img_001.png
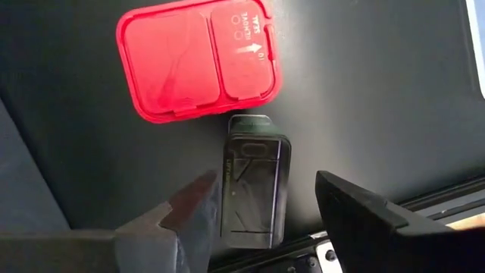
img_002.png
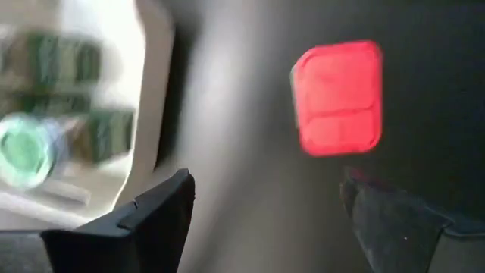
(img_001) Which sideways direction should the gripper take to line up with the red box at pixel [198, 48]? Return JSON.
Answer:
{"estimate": "left"}
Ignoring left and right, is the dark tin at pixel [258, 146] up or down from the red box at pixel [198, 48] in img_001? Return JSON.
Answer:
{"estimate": "down"}
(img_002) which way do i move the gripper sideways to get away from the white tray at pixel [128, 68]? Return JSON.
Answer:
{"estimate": "right"}
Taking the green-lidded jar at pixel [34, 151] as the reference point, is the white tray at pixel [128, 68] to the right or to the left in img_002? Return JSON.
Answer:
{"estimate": "right"}
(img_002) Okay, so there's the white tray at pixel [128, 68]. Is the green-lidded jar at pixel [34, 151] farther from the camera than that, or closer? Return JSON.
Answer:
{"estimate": "closer"}
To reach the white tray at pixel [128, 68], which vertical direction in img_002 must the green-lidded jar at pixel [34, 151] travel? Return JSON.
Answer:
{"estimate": "up"}
